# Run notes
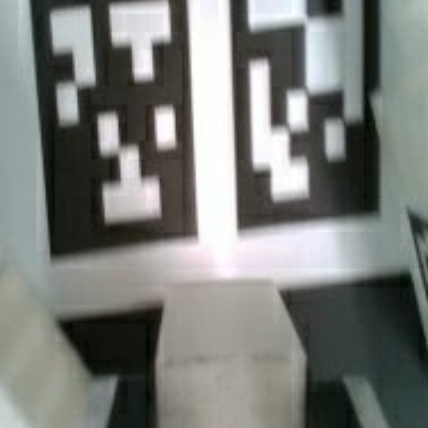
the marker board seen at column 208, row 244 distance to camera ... 125mm.
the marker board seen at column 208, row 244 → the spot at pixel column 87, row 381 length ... 51mm.
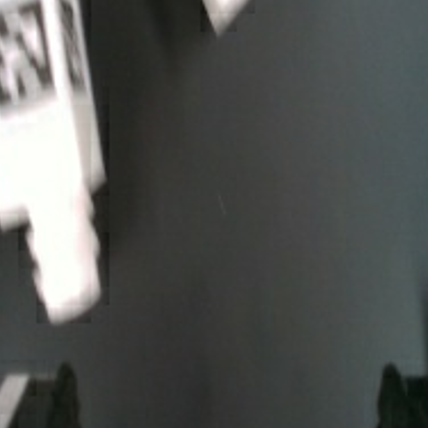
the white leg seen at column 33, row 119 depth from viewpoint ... 121mm.
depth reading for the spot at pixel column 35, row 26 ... 118mm.
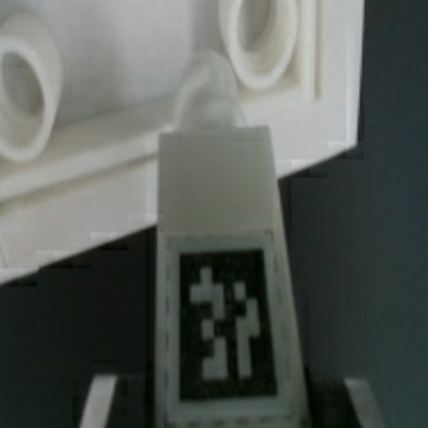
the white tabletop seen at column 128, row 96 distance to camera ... 195mm.
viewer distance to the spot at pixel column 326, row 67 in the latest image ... 181mm.
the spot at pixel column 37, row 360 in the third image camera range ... 238mm.
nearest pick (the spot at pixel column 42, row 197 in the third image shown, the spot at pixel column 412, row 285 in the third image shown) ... The spot at pixel column 42, row 197 in the third image shown.
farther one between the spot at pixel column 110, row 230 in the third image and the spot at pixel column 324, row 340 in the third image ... The spot at pixel column 324, row 340 in the third image.
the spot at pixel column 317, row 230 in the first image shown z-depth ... 128mm.
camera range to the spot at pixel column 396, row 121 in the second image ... 161mm.
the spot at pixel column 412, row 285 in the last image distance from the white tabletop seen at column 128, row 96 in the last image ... 222mm.
